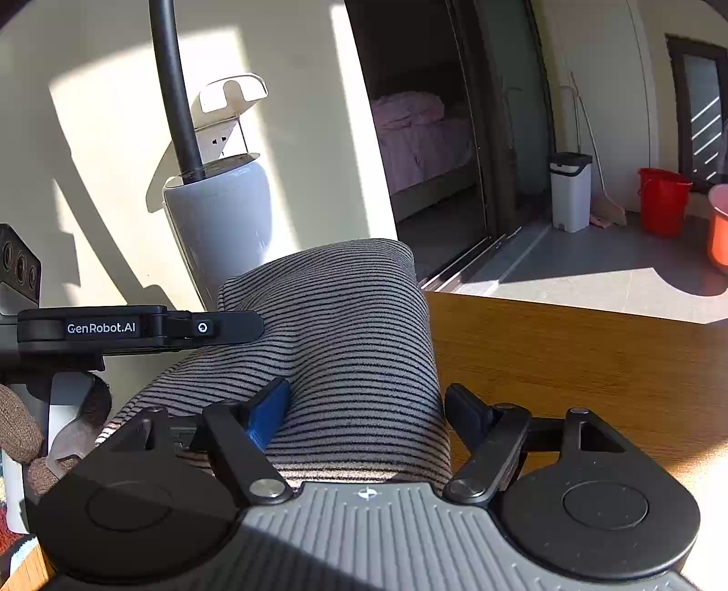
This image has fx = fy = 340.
**Is the table at <569, 355> or is the spot at pixel <427, 282> the farther one from the camera?**
spot at pixel <427, 282>

**Determine whether the spot at pixel <533, 342> or the spot at pixel <344, 310> is closer to the camera.**
spot at pixel <344, 310>

**Depth estimate for the spot at pixel <612, 508>, please. [meters] Digits only.**
0.046

**Would you say the spot at pixel <599, 383> or the spot at pixel <466, 243> is farther from the camera?**
spot at pixel <466, 243>

**How far away does the spot at pixel <258, 262> sit from the point where this was shot? [meters] Digits only.**
0.310

